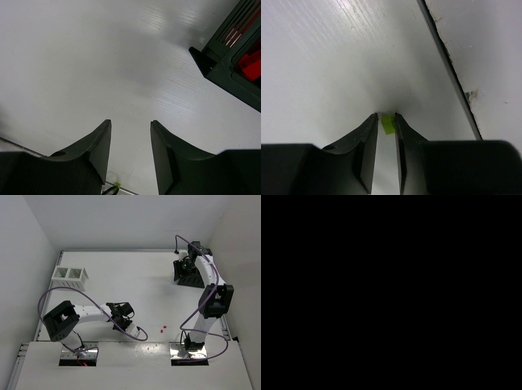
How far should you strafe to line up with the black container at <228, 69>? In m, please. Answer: right: 0.081 m
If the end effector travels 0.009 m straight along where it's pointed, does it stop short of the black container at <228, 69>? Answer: yes
